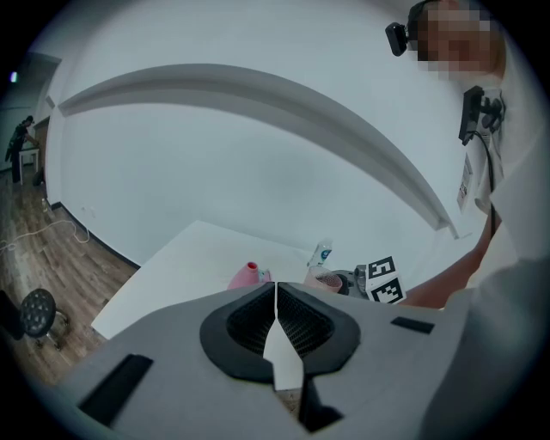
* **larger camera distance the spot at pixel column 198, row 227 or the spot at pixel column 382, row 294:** the spot at pixel column 198, row 227
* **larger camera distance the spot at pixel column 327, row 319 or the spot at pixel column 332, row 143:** the spot at pixel column 332, row 143
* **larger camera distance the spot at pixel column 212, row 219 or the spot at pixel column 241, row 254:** the spot at pixel column 212, row 219
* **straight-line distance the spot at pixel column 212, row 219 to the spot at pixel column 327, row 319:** 74.1 centimeters
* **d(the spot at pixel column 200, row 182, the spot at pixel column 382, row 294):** 81.1 centimeters
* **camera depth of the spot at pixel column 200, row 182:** 61.9 centimeters
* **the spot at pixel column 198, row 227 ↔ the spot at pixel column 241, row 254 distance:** 26.9 centimeters
